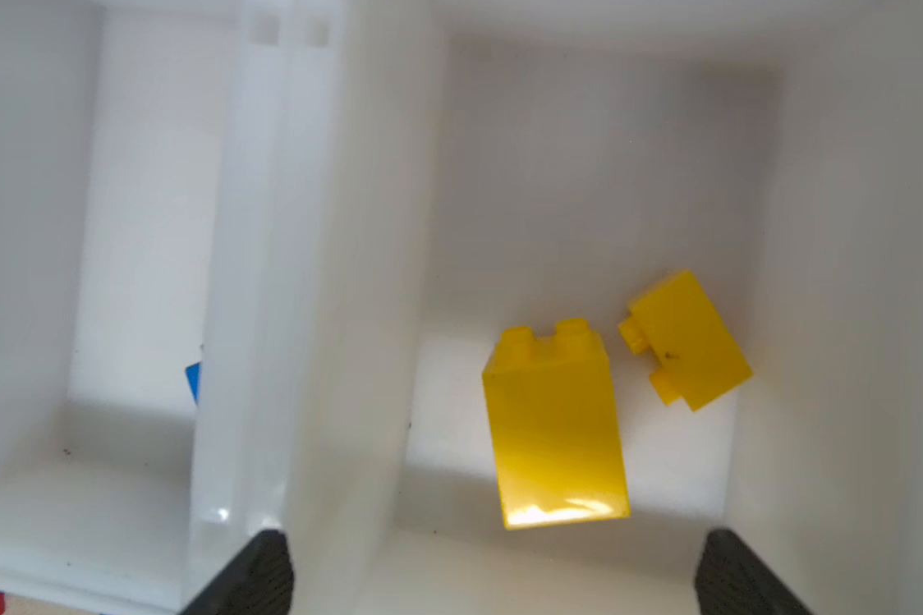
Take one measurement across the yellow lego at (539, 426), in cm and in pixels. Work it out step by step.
Physical size: about 3.1 cm
Endpoints: (492, 434), (616, 415)
Size in the image = sqrt((616 - 492)^2 + (434 - 415)^2) = 125 px
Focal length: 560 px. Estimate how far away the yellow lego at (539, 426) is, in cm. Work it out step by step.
Distance = focal length * physical size / size in the image = 560 * 3.1 / 125 = 13.9 cm
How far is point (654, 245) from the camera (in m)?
0.167
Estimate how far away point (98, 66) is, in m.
0.188
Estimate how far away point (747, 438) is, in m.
0.156
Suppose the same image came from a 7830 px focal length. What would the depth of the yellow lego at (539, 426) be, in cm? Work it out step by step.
Distance = focal length * physical size / size in the image = 7830 * 3.1 / 125 = 194.2 cm
